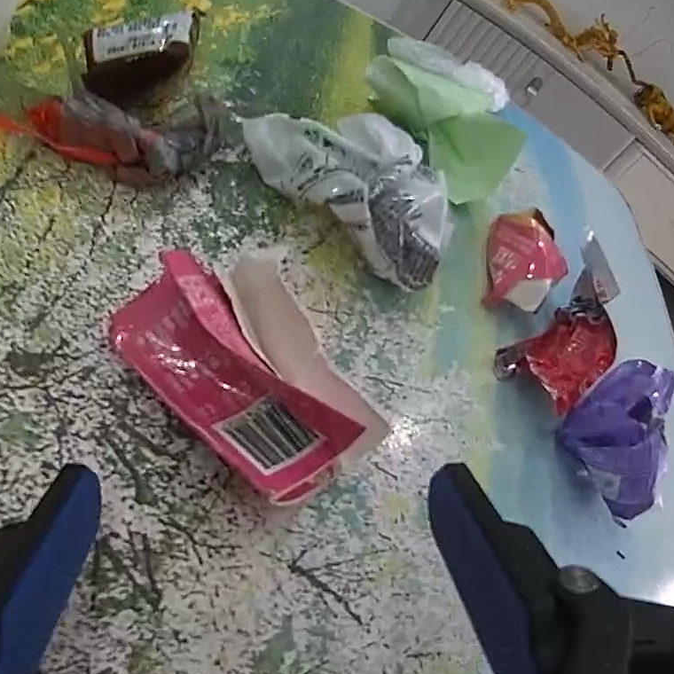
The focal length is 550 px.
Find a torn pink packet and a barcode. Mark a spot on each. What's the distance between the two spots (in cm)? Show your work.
Torn pink packet: pixel (176, 333), depth ≈ 14.9 cm
Barcode: pixel (265, 429), depth ≈ 14.4 cm
Difference across the image ≈ 3.5 cm
Depth difference = 14.9 − 14.4 = 0.5 cm
Distance = √(difference across the image² + depth difference²) = √(3.5² + 0.5²) = 3.5 cm
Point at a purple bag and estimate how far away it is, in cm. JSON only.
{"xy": [615, 437], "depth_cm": 17.4}
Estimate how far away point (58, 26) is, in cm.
23.0
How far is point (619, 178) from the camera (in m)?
1.162
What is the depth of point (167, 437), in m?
0.146
